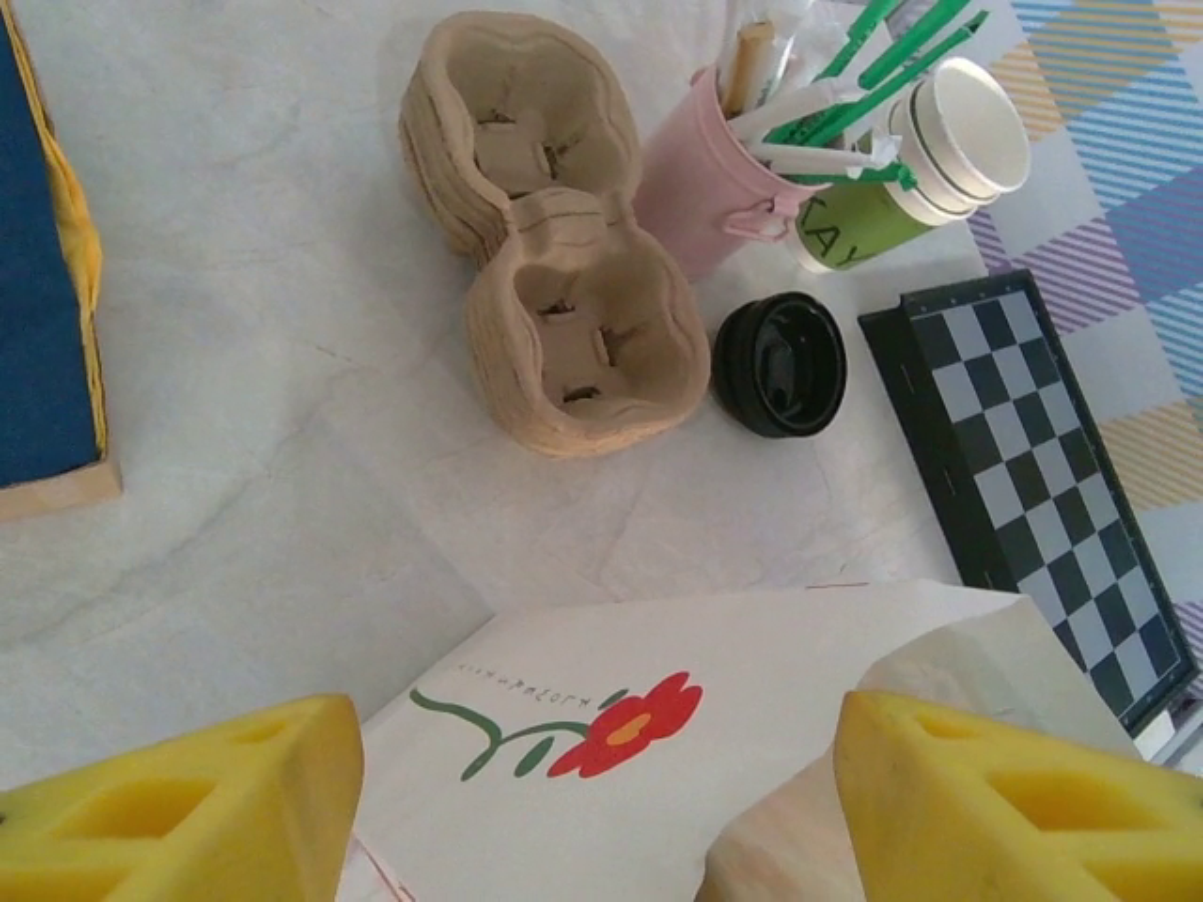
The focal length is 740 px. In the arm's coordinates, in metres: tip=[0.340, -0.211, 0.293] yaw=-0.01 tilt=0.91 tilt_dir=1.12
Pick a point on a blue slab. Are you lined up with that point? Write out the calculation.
Blue slab: at (38, 282)
Spot straight below the gripper: (293, 723)
Error right in the image ≈ -0.118 m
Error up in the image ≈ 0.162 m
Image right, in the arm's axes = (cos(yaw), sin(yaw)) = (cos(-0.01), sin(-0.01)) = (1.000, -0.010)
Image up, in the arm's axes = (-sin(yaw), cos(yaw)) = (0.010, 1.000)
Move = error right * image right + error up * image up = -0.118 * (1.000, -0.010) + 0.162 * (0.010, 1.000) = (-0.116, 0.163) m
New position = tip + move = (0.340, -0.211) + (-0.116, 0.163) = (0.224, -0.048) m
Distance to move = sqrt((-0.116)^2 + 0.163^2) = 0.200 m
Lined up (within 0.02 m)? 0.200 >= 0.02, so no
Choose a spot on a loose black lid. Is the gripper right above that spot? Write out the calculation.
Loose black lid: at (779, 365)
Spot straight below the gripper: (293, 723)
Error right in the image ≈ 0.263 m
Error up in the image ≈ 0.213 m
Image right, in the arm's axes = (cos(yaw), sin(yaw)) = (cos(-0.01), sin(-0.01)) = (1.000, -0.010)
Image up, in the arm's axes = (-sin(yaw), cos(yaw)) = (0.010, 1.000)
Move = error right * image right + error up * image up = 0.263 * (1.000, -0.010) + 0.213 * (0.010, 1.000) = (0.265, 0.210) m
New position = tip + move = (0.340, -0.211) + (0.265, 0.210) = (0.605, -0.001) m
Distance to move = sqrt(0.265^2 + 0.210^2) = 0.338 m
Lined up (within 0.02 m)? 0.338 >= 0.02, so no
